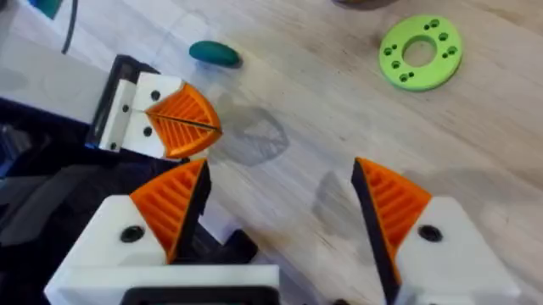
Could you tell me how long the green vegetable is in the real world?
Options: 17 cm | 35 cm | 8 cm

8 cm

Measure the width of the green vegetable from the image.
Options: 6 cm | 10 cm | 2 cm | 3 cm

3 cm

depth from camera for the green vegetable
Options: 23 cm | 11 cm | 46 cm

46 cm

